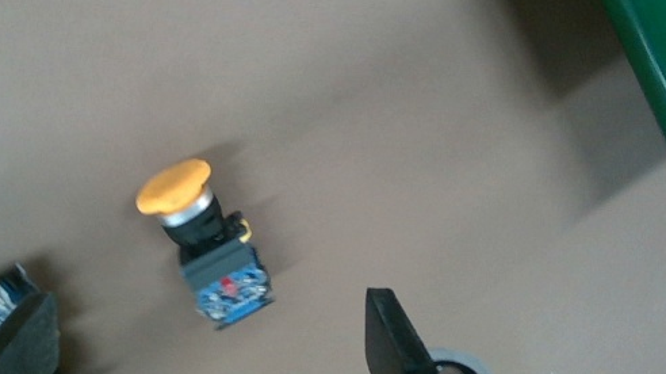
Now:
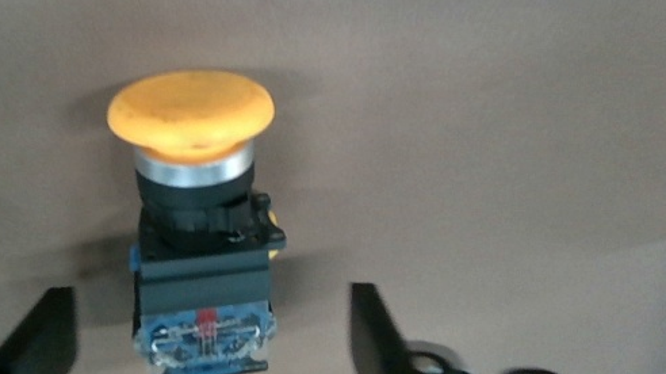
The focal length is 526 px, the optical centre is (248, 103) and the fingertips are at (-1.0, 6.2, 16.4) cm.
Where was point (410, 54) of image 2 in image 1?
[282, 107]
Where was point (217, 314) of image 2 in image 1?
[230, 279]
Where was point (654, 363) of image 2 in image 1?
[573, 210]
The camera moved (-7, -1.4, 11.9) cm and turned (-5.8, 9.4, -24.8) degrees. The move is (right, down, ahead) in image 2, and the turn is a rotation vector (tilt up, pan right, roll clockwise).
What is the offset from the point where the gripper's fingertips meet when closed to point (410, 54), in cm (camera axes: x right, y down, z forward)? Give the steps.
In image 1: (282, 107)
Lens distortion: small
Without the rotation = (282, 107) rotated by (5.8, -9.4, 24.8) degrees = (205, 51)
Disparity in x = 205 - 410 = -205 px
Pixels from centre = 205 - 248 = -43 px
Depth = (focal length * move right - pixels from centre * move ahead) / disparity = (526 * (-7) - (-43) * 11.9) / (-205) = (-3682 - (-511.7)) / (-205) = -3170.3 / (-205) = 15.5 cm
Right of the camera = (x - centre x) * depth / focal length = (410 - 248) * 15.5 / 526 = 4.8 cm
Down from the camera = (y - centre y) * depth / focal length = (54 - 103) * 15.5 / 526 = -1.4 cm
Offset = (right, down, depth) - fingertips = (4.8, -1.4, 15.5) - (-1.0, 6.2, 16.4) = (5.8, -7.6, -0.9) cm
Would closing now pinch that exact spot? no
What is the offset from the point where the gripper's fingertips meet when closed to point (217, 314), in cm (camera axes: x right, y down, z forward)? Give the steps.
In image 1: (230, 279)
Lens distortion: small
Without the rotation = (230, 279) rotated by (5.8, -9.4, 24.8) degrees = (85, 185)
Disparity in x = 85 - 217 = -132 px
Pixels from centre = 85 - 248 = -163 px
Depth = (focal length * move right - pixels from centre * move ahead) / disparity = (526 * (-7) - (-163) * 11.9) / (-132) = (-3682 - (-1939.7)) / (-132) = -1742.3 / (-132) = 13.2 cm
Right of the camera = (x - centre x) * depth / focal length = (217 - 248) * 13.2 / 526 = -0.8 cm
Down from the camera = (y - centre y) * depth / focal length = (314 - 103) * 13.2 / 526 = 5.3 cm
Offset = (right, down, depth) - fingertips = (-0.8, 5.3, 13.2) - (-1.0, 6.2, 16.4) = (0.2, -0.9, -3.2) cm
Would closing now pinch that exact spot? maybe
